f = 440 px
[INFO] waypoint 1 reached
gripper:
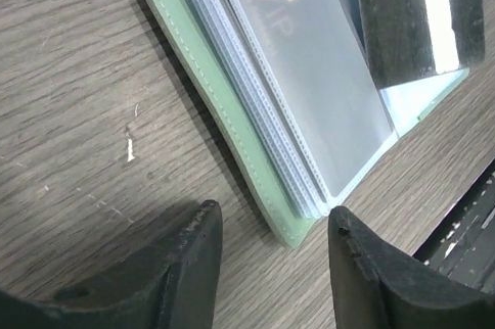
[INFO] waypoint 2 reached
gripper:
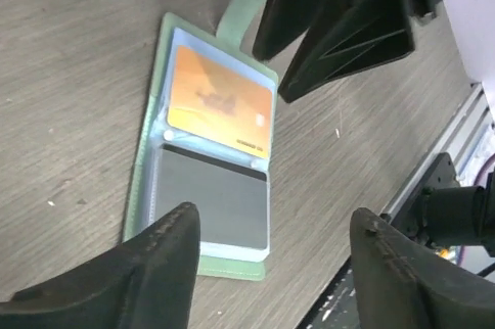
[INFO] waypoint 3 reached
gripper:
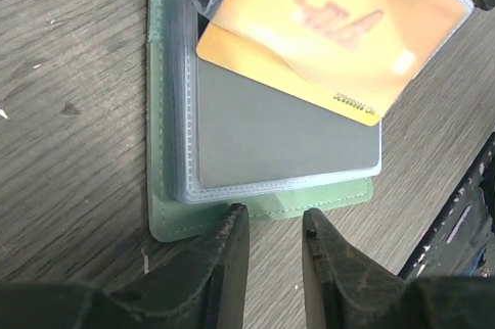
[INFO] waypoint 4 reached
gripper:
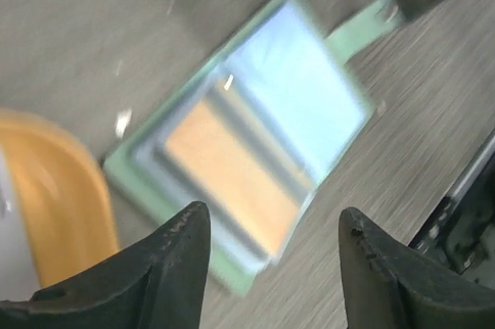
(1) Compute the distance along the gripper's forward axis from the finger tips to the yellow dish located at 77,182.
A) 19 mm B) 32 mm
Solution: B) 32 mm
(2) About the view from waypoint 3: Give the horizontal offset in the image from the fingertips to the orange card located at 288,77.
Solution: 5 mm right.
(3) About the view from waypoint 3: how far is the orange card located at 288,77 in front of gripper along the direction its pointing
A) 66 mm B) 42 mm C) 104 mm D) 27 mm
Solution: D) 27 mm
